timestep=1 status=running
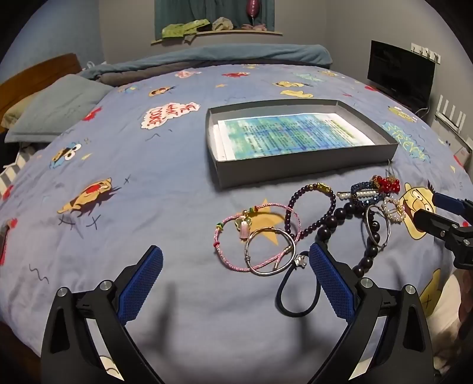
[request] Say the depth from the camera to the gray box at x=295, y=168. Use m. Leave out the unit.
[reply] 0.200
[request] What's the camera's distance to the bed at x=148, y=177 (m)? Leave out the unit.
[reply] 0.236
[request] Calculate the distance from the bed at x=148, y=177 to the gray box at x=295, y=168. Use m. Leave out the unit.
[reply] 0.197
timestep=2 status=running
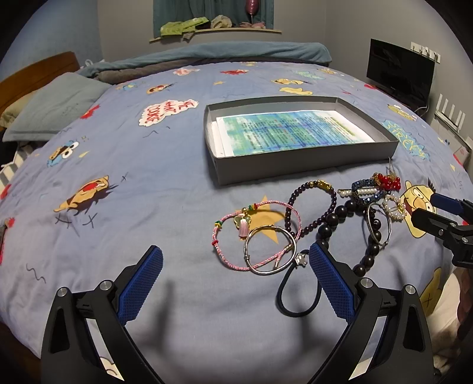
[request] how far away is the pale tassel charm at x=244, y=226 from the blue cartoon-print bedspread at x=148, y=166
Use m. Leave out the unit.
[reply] 0.173
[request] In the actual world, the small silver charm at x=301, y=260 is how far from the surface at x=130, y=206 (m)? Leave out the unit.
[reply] 0.186
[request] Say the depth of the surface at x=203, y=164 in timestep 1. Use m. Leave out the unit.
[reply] 0.245
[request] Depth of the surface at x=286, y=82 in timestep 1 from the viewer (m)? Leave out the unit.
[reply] 0.560
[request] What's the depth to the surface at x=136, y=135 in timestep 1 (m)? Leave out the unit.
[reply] 0.332
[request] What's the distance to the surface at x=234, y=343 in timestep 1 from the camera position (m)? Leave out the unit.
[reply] 0.109
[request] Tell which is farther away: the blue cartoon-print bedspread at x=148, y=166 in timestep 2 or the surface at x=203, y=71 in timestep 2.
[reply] surface at x=203, y=71 in timestep 2
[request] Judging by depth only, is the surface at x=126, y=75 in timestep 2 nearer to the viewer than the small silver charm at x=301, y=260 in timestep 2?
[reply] no
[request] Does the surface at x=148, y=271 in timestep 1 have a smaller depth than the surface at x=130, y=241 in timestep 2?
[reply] yes
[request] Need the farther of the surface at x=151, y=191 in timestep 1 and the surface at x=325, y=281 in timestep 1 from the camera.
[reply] surface at x=151, y=191 in timestep 1
